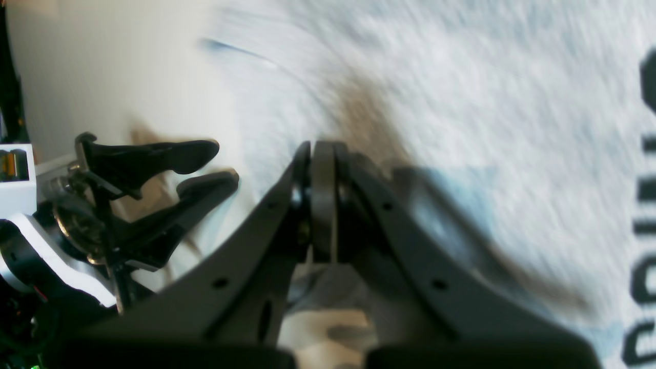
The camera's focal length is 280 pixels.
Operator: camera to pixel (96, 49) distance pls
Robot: Approximately 0.312 meters.
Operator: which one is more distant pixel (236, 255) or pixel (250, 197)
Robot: Pixel (250, 197).
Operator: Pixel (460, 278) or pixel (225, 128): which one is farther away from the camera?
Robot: Pixel (225, 128).
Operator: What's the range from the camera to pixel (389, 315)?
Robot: Approximately 0.075 meters.
